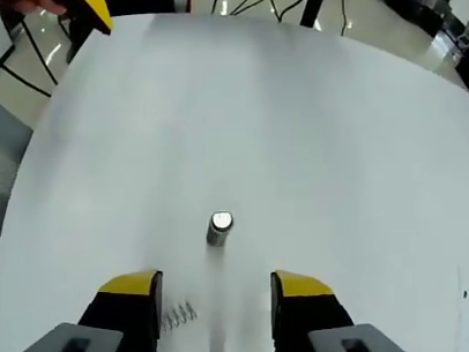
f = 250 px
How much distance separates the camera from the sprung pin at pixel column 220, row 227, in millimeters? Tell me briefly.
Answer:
152 millimeters or so.
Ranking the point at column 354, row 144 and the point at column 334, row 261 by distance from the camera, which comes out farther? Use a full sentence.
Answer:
The point at column 354, row 144 is the more distant one.
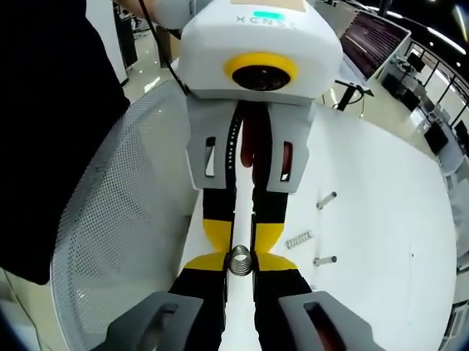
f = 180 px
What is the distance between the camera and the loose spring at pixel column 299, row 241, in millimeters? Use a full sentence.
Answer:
The camera is 282 millimeters from the loose spring at pixel column 299, row 241.
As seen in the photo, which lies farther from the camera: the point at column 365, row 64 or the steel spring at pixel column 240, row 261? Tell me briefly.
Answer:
My answer is the point at column 365, row 64.
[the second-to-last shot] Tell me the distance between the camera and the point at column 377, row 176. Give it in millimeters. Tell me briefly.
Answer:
257 millimeters, roughly.
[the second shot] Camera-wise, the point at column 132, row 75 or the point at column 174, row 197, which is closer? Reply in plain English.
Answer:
The point at column 174, row 197, by the look of it.
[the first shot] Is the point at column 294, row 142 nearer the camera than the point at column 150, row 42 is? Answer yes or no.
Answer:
Yes.
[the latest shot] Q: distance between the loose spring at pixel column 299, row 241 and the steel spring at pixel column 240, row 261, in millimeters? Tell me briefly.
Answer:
The distance is about 211 millimeters.
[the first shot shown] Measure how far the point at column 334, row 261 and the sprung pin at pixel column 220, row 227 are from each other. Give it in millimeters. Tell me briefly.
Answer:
Best guess: 127 millimeters.
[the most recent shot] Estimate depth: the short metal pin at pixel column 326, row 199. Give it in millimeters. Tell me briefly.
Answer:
Somewhere near 286 millimeters.
